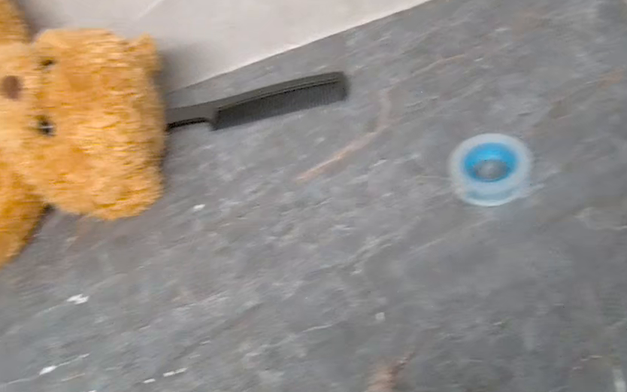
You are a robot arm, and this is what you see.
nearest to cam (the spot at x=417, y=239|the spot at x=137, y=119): the spot at x=417, y=239
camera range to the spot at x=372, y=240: 13.4 inches
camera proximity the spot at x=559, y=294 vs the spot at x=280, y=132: the spot at x=559, y=294
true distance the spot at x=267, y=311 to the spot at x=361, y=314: 2.5 inches
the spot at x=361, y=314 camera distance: 12.0 inches
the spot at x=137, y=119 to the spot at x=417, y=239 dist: 9.1 inches
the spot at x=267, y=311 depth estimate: 12.8 inches
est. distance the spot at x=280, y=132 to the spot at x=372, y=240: 5.7 inches
